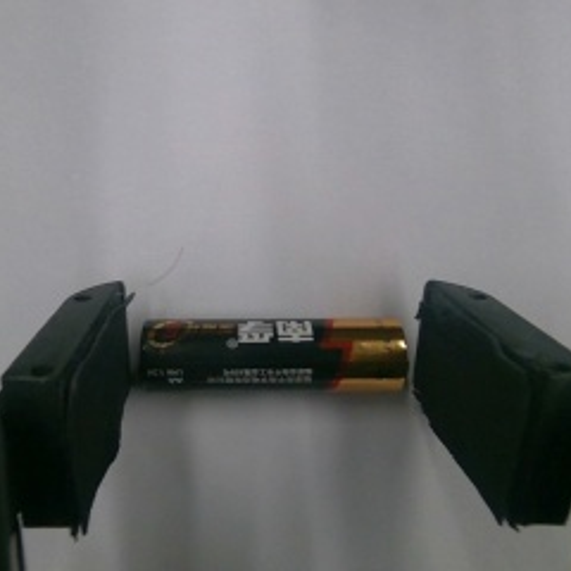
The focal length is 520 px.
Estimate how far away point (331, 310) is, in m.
0.11
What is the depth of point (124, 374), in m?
0.10
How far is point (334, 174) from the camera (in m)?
0.12
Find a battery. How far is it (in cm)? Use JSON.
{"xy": [341, 355], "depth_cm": 9.4}
